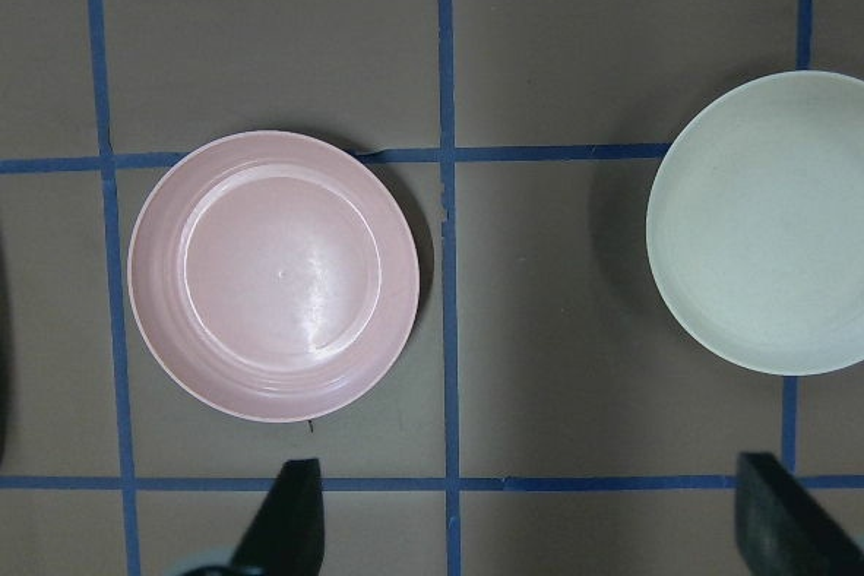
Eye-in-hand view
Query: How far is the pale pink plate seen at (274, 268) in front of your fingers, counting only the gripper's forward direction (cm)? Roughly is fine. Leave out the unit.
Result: 33
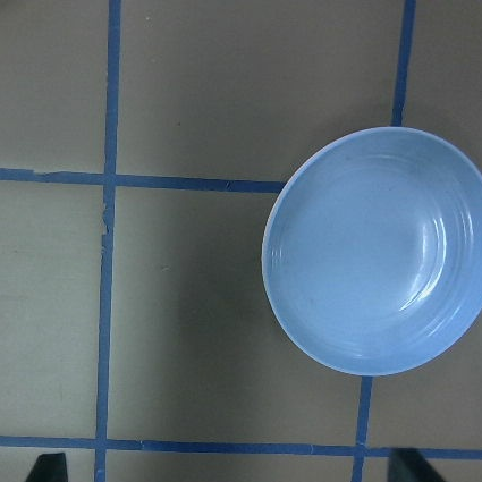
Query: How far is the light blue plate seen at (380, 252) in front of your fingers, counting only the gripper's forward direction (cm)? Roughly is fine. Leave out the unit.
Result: 31
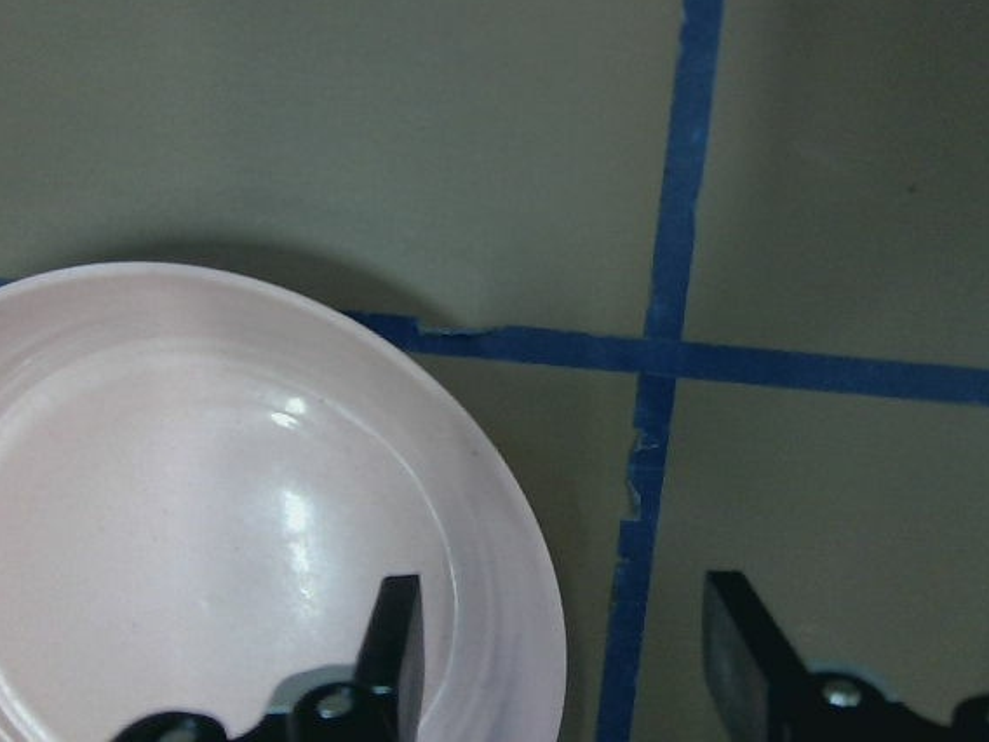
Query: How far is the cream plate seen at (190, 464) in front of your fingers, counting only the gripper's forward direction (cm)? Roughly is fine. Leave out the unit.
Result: 6
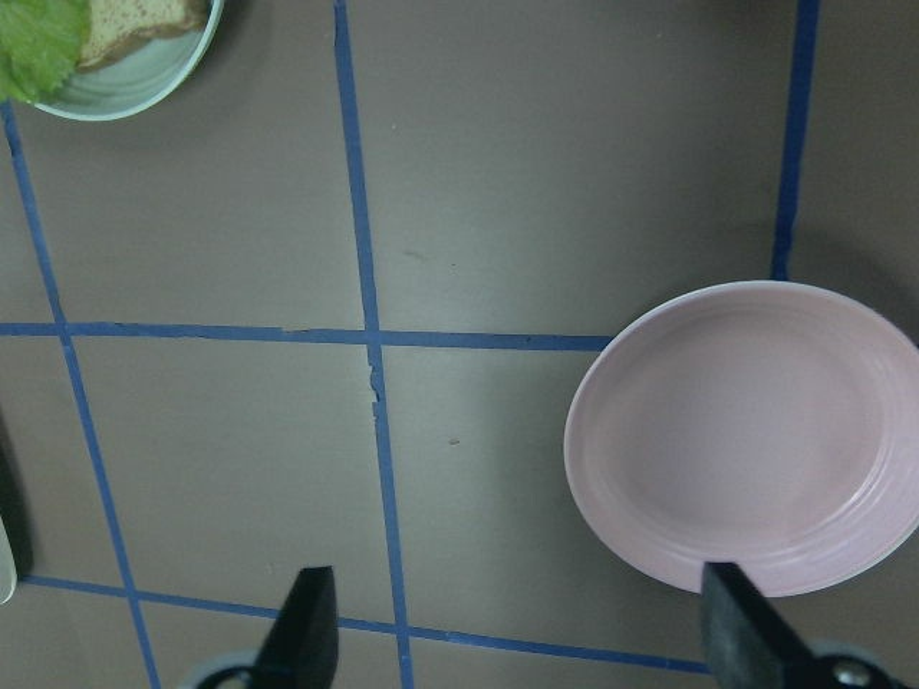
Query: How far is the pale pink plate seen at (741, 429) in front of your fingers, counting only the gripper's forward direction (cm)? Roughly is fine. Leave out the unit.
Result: 23
